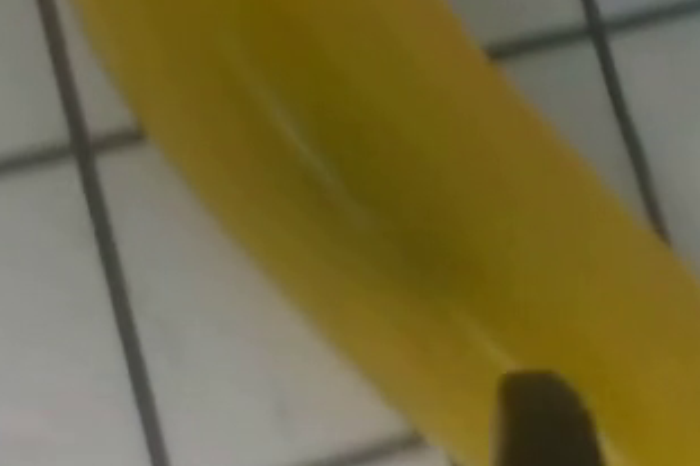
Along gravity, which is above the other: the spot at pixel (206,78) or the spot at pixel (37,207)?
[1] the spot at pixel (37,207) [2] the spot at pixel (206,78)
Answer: 2
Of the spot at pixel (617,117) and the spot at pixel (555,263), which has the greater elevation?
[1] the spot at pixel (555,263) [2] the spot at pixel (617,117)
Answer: 1
